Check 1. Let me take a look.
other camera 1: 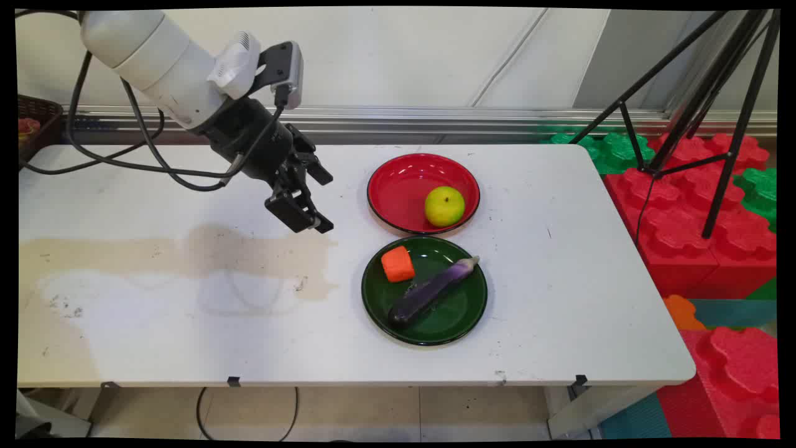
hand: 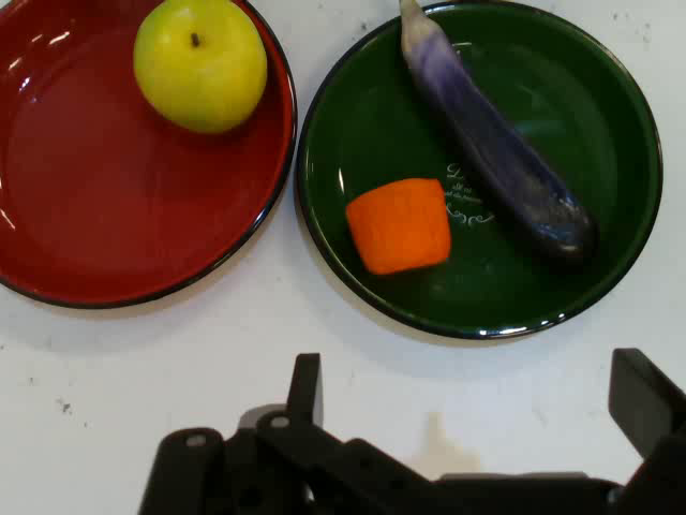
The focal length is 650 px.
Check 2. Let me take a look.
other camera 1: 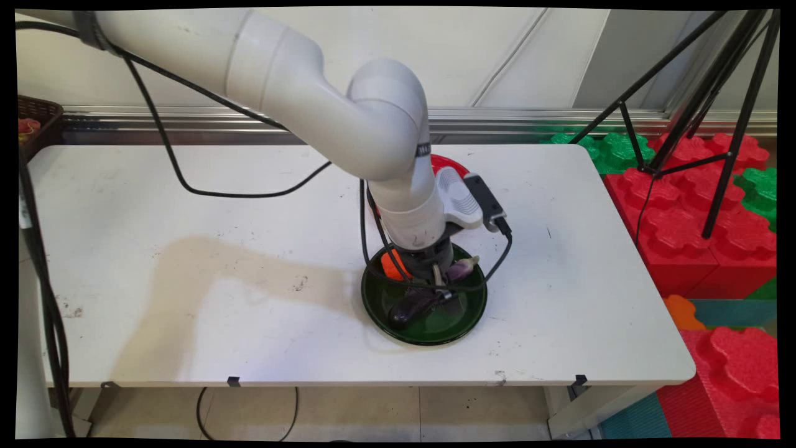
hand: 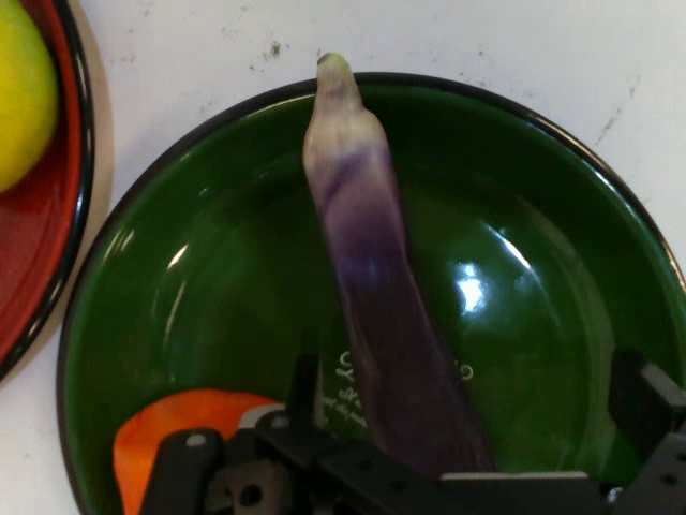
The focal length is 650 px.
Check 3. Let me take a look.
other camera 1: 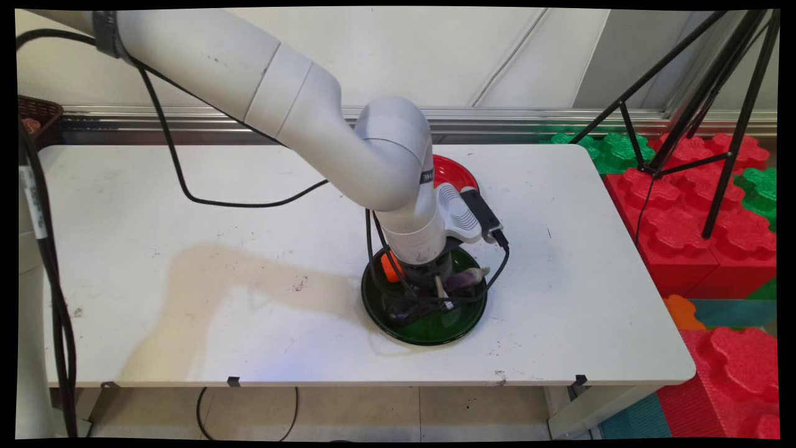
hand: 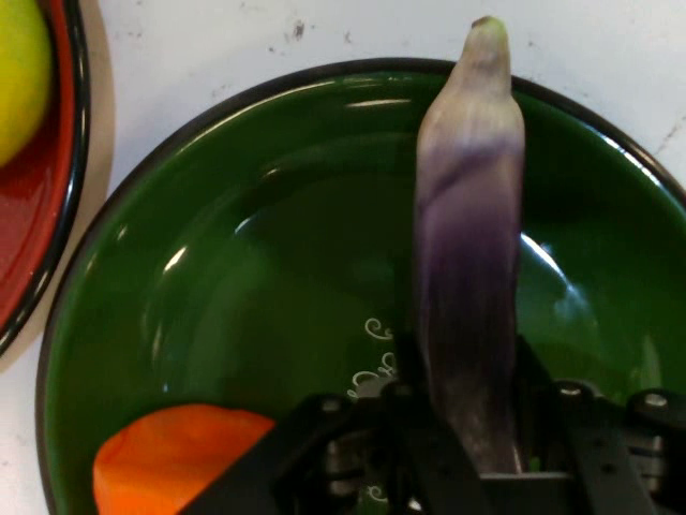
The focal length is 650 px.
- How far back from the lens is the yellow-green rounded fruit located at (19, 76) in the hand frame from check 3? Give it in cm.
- 19.1 cm
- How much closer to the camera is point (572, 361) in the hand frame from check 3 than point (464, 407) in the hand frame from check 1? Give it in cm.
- 18.2 cm
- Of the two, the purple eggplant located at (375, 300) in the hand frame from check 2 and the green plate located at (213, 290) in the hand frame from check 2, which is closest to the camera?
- the purple eggplant
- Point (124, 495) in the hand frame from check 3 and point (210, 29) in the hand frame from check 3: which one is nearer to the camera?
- point (124, 495) in the hand frame from check 3
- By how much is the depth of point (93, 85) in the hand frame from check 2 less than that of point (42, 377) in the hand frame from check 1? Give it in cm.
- 16.5 cm
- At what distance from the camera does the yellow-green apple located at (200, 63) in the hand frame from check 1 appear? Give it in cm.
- 39.7 cm
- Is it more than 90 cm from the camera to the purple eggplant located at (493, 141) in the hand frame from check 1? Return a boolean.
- false
